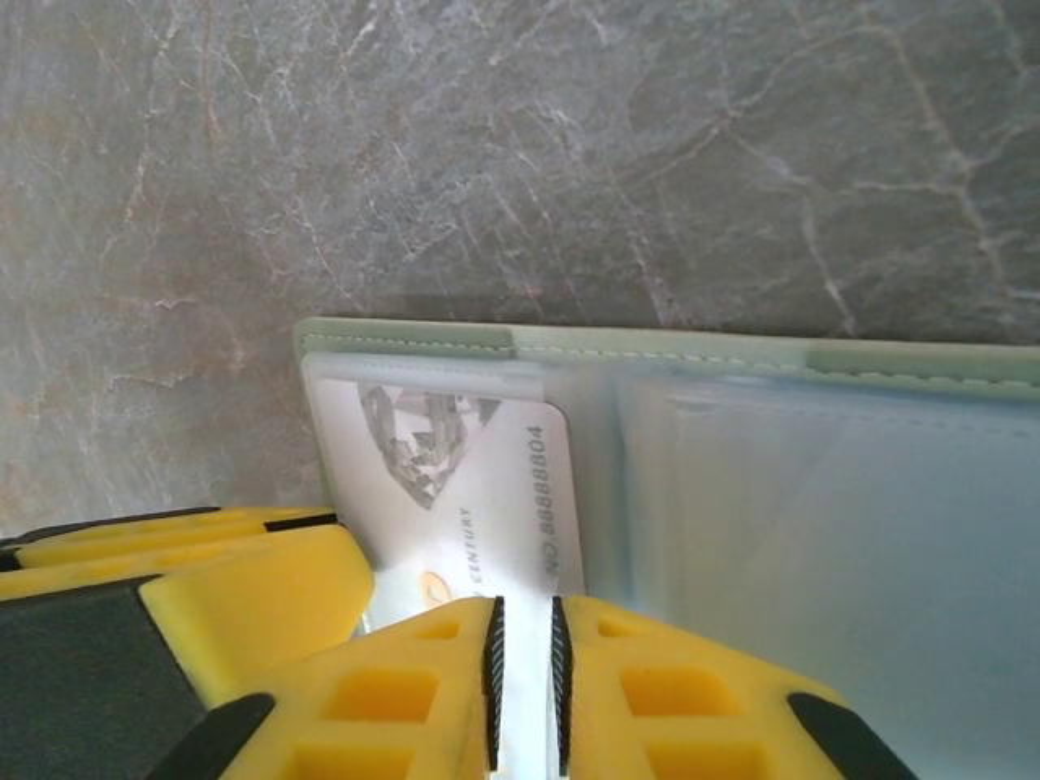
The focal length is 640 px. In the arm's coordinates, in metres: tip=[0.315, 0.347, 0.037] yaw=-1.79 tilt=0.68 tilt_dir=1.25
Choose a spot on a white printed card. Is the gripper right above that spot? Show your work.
White printed card: pixel (473, 472)
Where the gripper would land: (576, 580)
Error right in the picture ≈ -0.020 m
Error up in the picture ≈ 0.013 m
Picture right, in the arm's axes = (cos(yaw), sin(yaw)) = (cos(-1.79), sin(-1.79)) = (-0.217, -0.976)
Picture up, in the arm's axes = (-sin(yaw), cos(yaw)) = (0.976, -0.217)
Move = error right × picture right + error up × picture up = -0.020 × (-0.217, -0.976) + 0.013 × (0.976, -0.217) = (0.017, 0.017) m
Goal = tip + move = (0.315, 0.347) + (0.017, 0.017) = (0.332, 0.364) m
Length of the move = √(0.017² + 0.017²) = 0.024 m
Lined up (within 0.02 m)? 0.024 ≥ 0.02, so no
